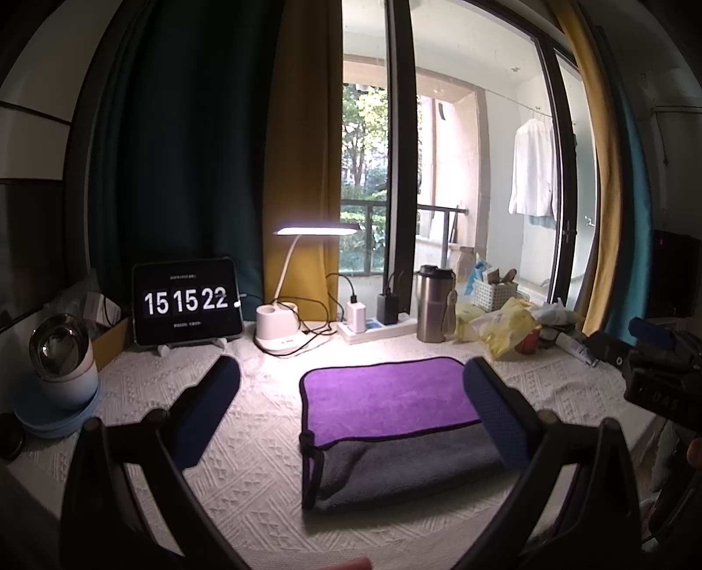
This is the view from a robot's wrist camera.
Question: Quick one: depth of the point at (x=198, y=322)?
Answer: 49.7 cm

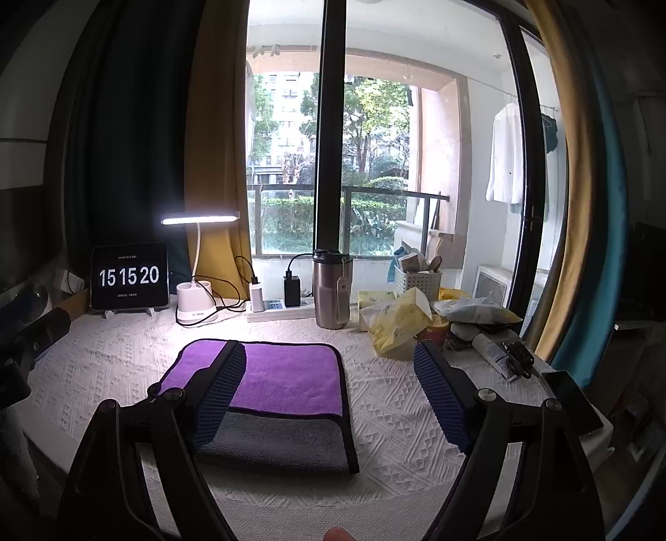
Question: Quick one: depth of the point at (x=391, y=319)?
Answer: 43.1 cm

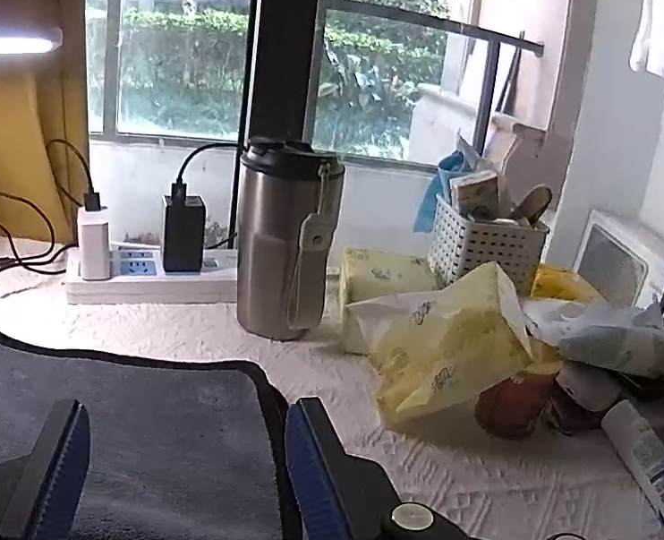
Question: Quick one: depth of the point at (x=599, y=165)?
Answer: 220.5 cm

